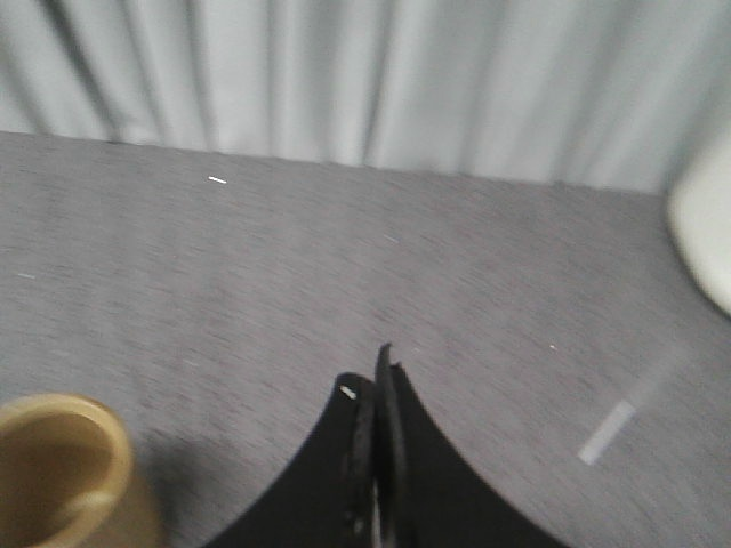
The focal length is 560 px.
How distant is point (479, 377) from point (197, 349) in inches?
9.31

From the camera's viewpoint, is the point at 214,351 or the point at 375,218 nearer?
the point at 214,351

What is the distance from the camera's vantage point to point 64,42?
0.536m

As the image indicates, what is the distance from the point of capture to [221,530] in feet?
1.218

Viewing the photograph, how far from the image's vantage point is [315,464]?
79mm

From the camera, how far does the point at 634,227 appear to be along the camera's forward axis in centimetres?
63.0

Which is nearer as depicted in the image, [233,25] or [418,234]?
[233,25]

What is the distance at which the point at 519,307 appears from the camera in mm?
534

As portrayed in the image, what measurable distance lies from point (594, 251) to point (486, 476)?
289 millimetres

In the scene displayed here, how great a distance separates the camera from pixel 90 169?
602 millimetres

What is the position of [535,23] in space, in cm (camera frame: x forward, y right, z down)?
(52.6, 16.1, -22.0)

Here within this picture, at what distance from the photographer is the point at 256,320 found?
492mm

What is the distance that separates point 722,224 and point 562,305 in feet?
0.527

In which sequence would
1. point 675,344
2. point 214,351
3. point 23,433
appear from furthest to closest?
point 675,344 → point 214,351 → point 23,433

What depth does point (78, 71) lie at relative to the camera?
56.0cm

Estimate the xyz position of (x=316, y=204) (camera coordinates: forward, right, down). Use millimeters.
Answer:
(602, -48, -60)

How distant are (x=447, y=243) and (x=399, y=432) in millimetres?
505
